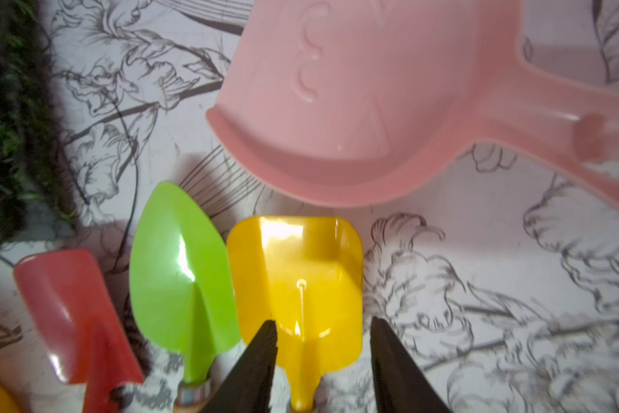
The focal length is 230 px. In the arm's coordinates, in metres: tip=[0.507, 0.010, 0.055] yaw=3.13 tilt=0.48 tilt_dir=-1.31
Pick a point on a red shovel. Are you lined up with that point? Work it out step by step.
Red shovel: pixel (60, 283)
Spot straight below the gripper: (331, 307)
Gap right in the picture: about -0.170 m
Gap up in the picture: about 0.001 m
Picture right, in the arm's axes = (cos(yaw), sin(yaw)) = (cos(3.13), sin(3.13)) = (-1.000, 0.012)
Picture up, in the arm's axes = (-sin(yaw), cos(yaw)) = (-0.012, -1.000)
Move = gap right * picture right + gap up * picture up = -0.170 * (-1.000, 0.012) + 0.001 * (-0.012, -1.000) = (0.170, -0.003) m
New position = tip + move = (0.507, 0.010) + (0.170, -0.003) = (0.677, 0.007) m
Length of the move = sqrt(0.170^2 + (-0.003)^2) = 0.170 m
Lined up (within 0.02 m)? 0.170 >= 0.02, so no
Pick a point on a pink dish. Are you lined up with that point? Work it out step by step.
Pink dish: pixel (368, 85)
Spot straight below the gripper: (331, 307)
Gap right in the picture: about 0.018 m
Gap up in the picture: about 0.108 m
Picture right, in the arm's axes = (cos(yaw), sin(yaw)) = (cos(3.13), sin(3.13)) = (-1.000, 0.012)
Picture up, in the arm's axes = (-sin(yaw), cos(yaw)) = (-0.012, -1.000)
Move = gap right * picture right + gap up * picture up = 0.018 * (-1.000, 0.012) + 0.108 * (-0.012, -1.000) = (-0.019, -0.108) m
New position = tip + move = (0.507, 0.010) + (-0.019, -0.108) = (0.488, -0.098) m
Length of the move = sqrt((-0.019)^2 + (-0.108)^2) = 0.110 m
Lined up (within 0.02 m)? 0.110 >= 0.02, so no
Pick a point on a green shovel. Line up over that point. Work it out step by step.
Green shovel: pixel (181, 285)
Spot straight below the gripper: (331, 307)
Gap right in the picture: about -0.091 m
Gap up in the picture: about 0.003 m
Picture right, in the arm's axes = (cos(yaw), sin(yaw)) = (cos(3.13), sin(3.13)) = (-1.000, 0.012)
Picture up, in the arm's axes = (-sin(yaw), cos(yaw)) = (-0.012, -1.000)
Move = gap right * picture right + gap up * picture up = -0.091 * (-1.000, 0.012) + 0.003 * (-0.012, -1.000) = (0.091, -0.004) m
New position = tip + move = (0.507, 0.010) + (0.091, -0.004) = (0.598, 0.006) m
Length of the move = sqrt(0.091^2 + (-0.004)^2) = 0.091 m
Lined up already (within 0.02 m)? 0.091 >= 0.02, so no
